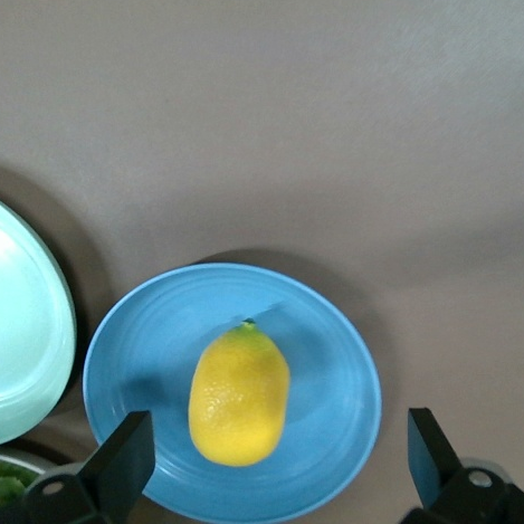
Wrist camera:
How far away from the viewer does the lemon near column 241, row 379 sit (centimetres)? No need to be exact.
It's about 24 cm away.

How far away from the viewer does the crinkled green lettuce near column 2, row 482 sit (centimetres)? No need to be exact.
It's about 32 cm away.

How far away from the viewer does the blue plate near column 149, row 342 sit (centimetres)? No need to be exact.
It's about 29 cm away.

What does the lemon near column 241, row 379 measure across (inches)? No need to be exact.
Around 2 in across.

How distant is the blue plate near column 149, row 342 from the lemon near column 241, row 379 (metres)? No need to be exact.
About 0.09 m, straight-line.

